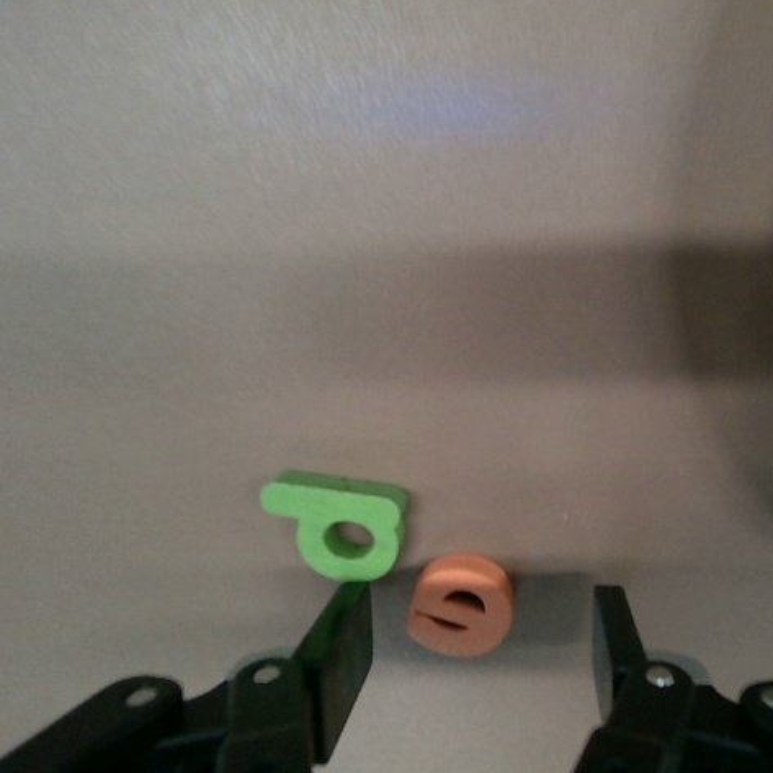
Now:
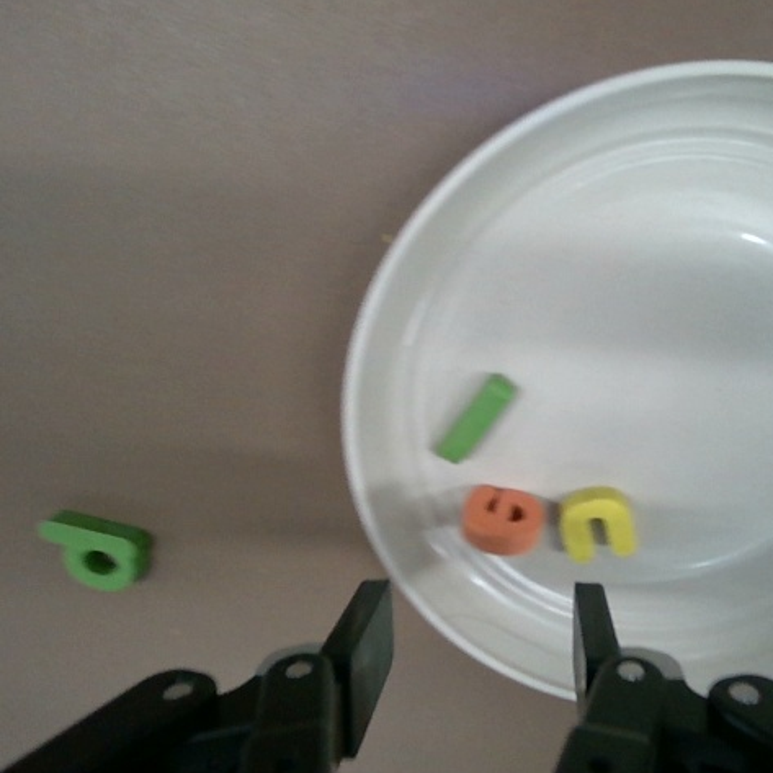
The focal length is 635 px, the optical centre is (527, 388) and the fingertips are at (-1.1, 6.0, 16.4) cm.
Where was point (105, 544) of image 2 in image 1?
[355, 510]
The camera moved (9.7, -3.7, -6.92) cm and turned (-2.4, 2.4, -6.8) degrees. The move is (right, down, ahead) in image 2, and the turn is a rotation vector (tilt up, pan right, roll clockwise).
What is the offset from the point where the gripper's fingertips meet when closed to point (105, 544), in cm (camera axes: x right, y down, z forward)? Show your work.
Same point in image 1: (355, 510)
Lens distortion: small
Corrected for the turn = (355, 510) rotated by (2.4, -2.4, 6.8) degrees = (316, 461)
Shift in x = 316 - 105 = 211 px
Pixels from centre = 316 - 527 = -211 px
Depth = (focal length × move right - pixels from centre × move ahead) / shift = (635 × 9.7 - (-211) × (-6.92)) / 211 = (6159.5 - 1460.12) / 211 = 4699.38 / 211 = 22.3 cm
Right of the camera ≈ -15.0 cm
Down from the camera ≈ 5.6 cm
From the fingertips = (right, down, depth) - fingertips = (-15.0, 5.6, 22.3) - (-1.1, 6.0, 16.4) = (-13.9, -0.4, 5.9) cm
If I closed now, would that point be between the fingertips? no
